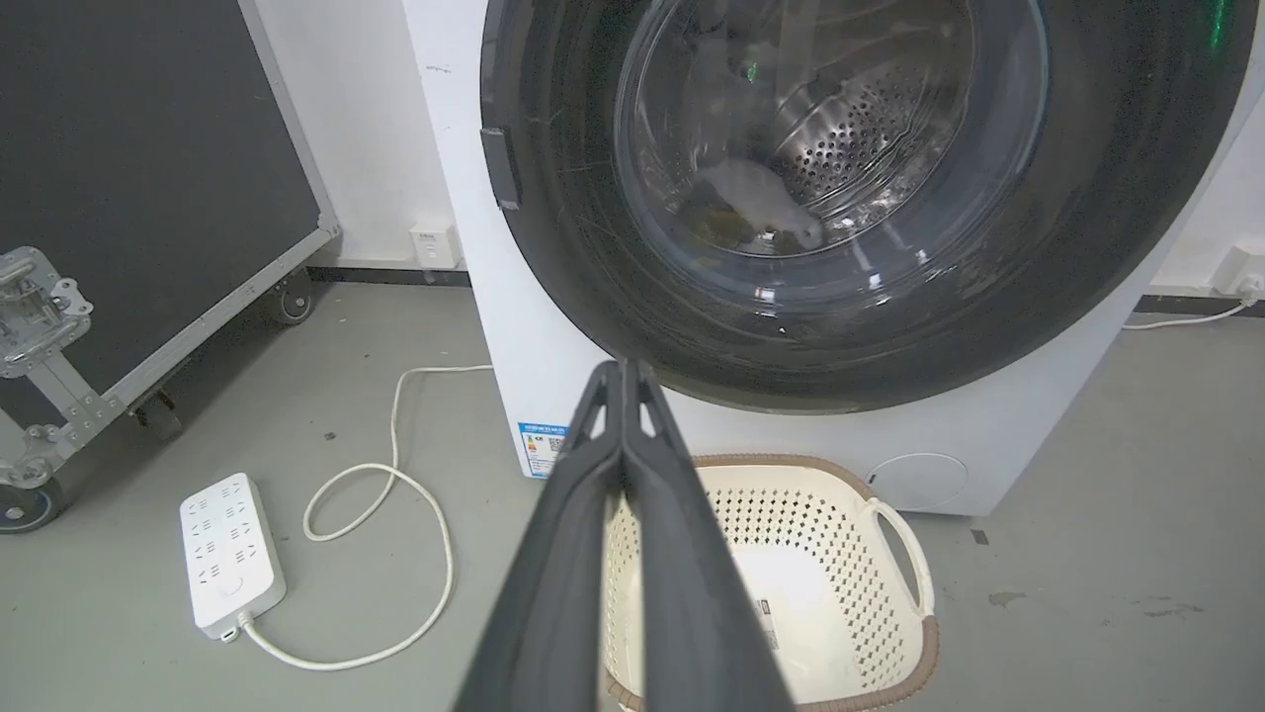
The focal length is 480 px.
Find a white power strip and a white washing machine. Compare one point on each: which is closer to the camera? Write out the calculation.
White power strip: pixel (230, 555), depth ~ 60.7 cm
White washing machine: pixel (827, 201), depth ~ 42.4 cm
Compare the depths: 42.4 < 60.7
Answer: white washing machine
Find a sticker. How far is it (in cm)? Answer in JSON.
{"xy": [542, 436], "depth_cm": 61.5}
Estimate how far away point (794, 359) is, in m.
0.435
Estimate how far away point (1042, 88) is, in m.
0.304
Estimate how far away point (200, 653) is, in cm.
54.0
